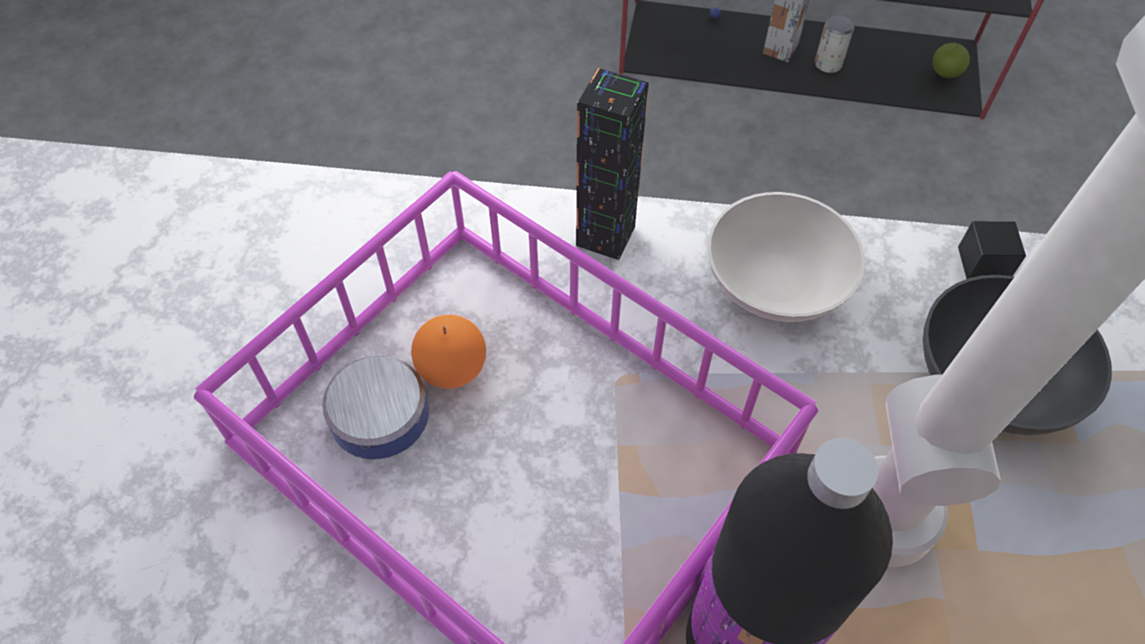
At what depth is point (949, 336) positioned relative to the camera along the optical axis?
2.766 ft

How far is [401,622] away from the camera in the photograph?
715mm

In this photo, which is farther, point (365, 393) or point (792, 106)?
point (792, 106)

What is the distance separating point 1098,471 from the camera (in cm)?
78.4

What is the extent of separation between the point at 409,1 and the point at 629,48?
588 millimetres

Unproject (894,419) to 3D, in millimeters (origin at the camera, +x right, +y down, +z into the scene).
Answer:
(221, 67, 646)

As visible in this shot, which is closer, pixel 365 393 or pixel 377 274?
pixel 365 393

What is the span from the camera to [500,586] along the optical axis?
730 mm

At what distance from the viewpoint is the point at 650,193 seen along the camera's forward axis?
6.776 ft

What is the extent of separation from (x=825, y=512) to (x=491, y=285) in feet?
1.60

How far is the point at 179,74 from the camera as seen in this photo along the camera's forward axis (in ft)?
7.43

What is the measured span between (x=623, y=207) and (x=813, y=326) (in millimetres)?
206

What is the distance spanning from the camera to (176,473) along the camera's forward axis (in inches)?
30.74

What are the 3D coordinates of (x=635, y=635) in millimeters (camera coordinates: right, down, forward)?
(42, 206, 620)

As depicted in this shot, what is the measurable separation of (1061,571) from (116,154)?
0.96 m

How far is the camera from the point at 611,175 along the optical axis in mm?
809

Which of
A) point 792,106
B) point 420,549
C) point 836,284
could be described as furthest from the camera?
point 792,106

